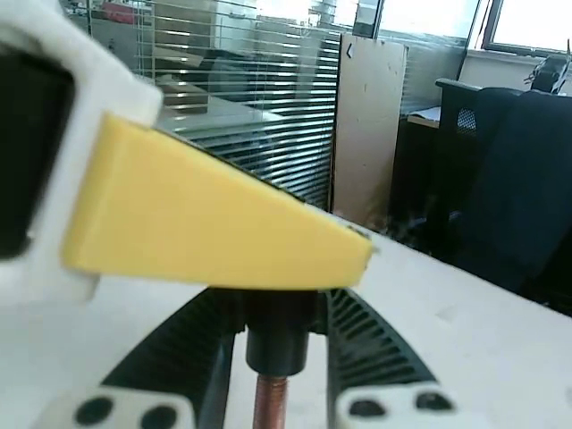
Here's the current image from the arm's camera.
sensor-to-point column 81, row 256 distance: 6.2 cm.
point column 523, row 390 depth: 30.5 cm.
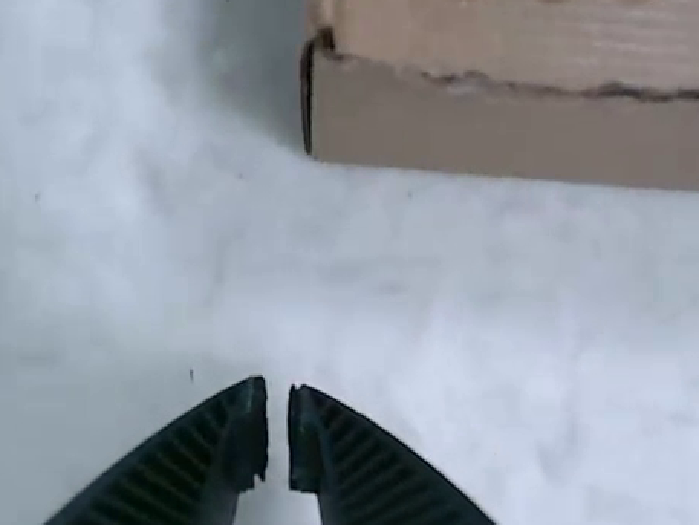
sensor-to-point column 367, row 216 distance: 14.2 cm.
point column 624, row 39 depth: 14.8 cm.
